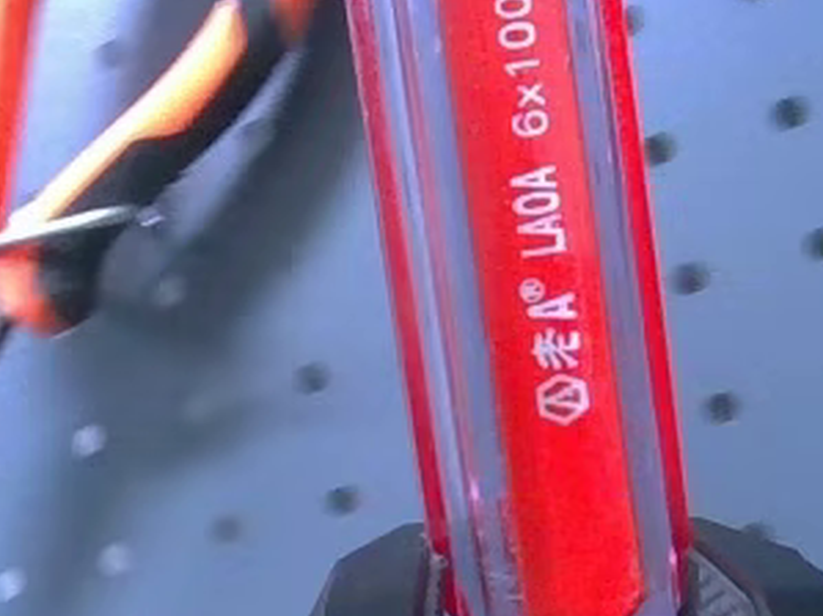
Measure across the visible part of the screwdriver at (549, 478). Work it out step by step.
Actual size ~ 2.3 cm
Edges: (425, 496), (679, 460)
Apparent size = sqrt((679 - 425)**2 + (496 - 460)**2) = 257 px
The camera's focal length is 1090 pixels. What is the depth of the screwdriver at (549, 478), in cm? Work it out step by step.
Depth = focal length * actual size / apparent size = 1090 * 2.3 / 257 = 9.8 cm
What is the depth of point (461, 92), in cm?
9.0
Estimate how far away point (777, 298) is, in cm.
19.1
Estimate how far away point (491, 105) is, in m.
0.090
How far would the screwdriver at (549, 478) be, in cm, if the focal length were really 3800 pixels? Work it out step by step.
Depth = focal length * actual size / apparent size = 3800 * 2.3 / 257 = 34.0 cm
